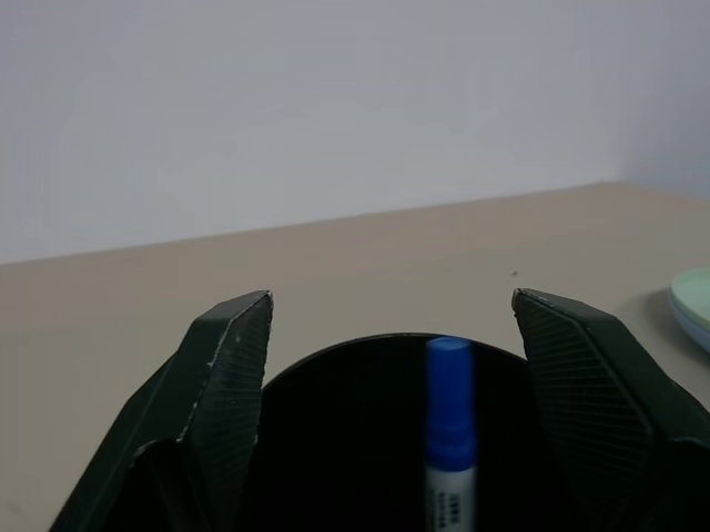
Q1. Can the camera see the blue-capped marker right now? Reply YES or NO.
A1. YES

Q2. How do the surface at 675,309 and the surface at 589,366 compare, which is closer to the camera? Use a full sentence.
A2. Checking the surface at 675,309 against the surface at 589,366, the one with less depth is the surface at 589,366.

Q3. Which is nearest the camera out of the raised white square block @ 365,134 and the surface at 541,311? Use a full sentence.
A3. I can't tell, because I don't see any raised white square block.

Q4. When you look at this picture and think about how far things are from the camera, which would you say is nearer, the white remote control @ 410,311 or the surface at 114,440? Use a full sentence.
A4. I can't tell, because I don't see any white remote control.

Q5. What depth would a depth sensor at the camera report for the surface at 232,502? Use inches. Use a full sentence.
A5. The surface at 232,502 has a depth from the camera of 2.8 inches.

